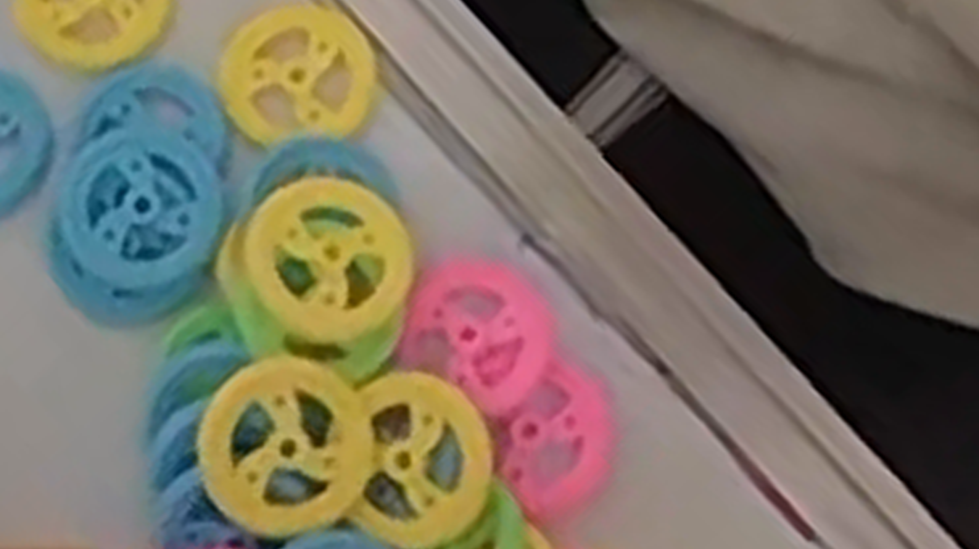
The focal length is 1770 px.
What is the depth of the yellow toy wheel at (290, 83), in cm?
34.0
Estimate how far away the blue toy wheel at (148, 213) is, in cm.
32.8
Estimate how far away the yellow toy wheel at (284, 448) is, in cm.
30.4
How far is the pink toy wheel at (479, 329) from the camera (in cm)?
32.3
